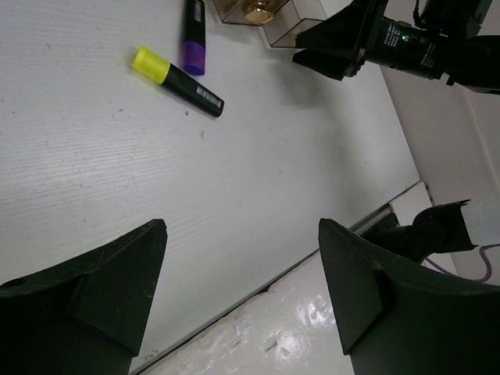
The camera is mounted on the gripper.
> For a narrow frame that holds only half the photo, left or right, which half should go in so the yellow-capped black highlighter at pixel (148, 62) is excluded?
right
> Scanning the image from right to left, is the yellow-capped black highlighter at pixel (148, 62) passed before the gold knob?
no
